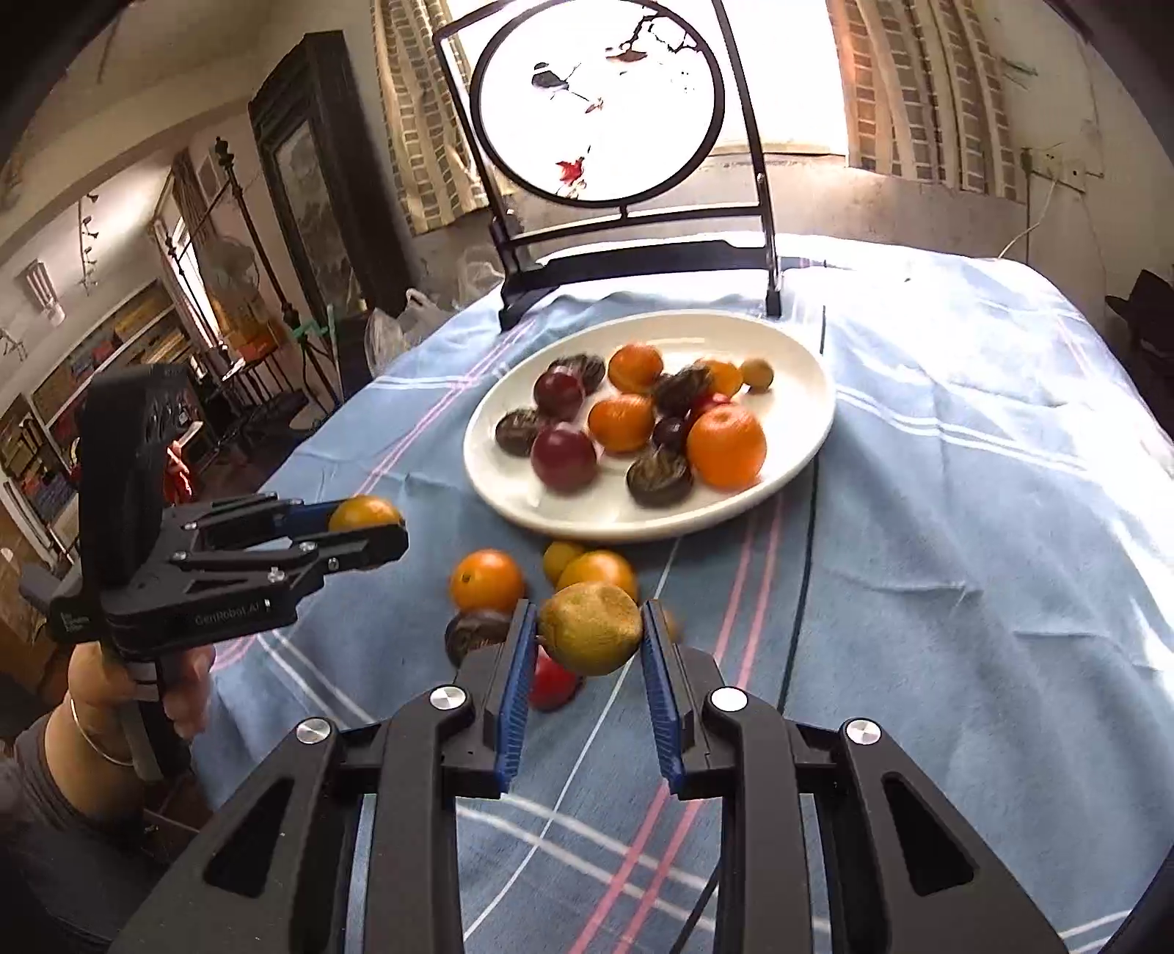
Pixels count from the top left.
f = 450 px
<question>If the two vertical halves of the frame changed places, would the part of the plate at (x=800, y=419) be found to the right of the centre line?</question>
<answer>No</answer>
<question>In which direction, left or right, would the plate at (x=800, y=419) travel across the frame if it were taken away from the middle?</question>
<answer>Right</answer>
